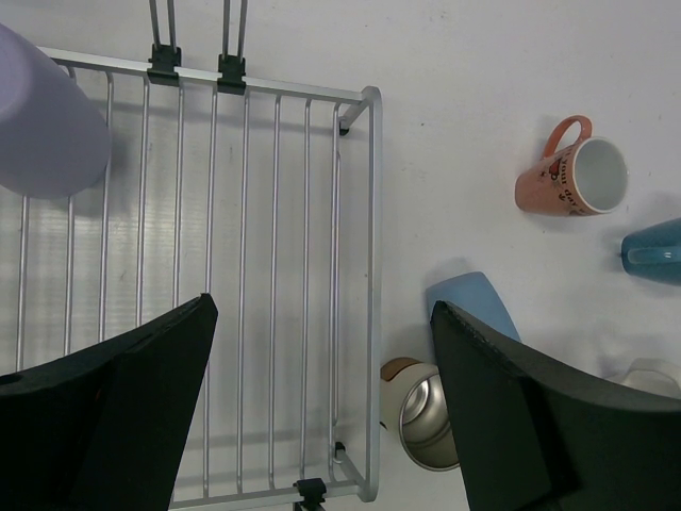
Which side should I shove the dish rack at (237, 194) from, left or right, so it slides out of the frame across the more distant side edge?
Left

In a left-to-right scan of the image, is the blue cup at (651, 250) met before or after the midpoint?
After

Which side edge of the image is the blue cup not close to, right or left?
Left

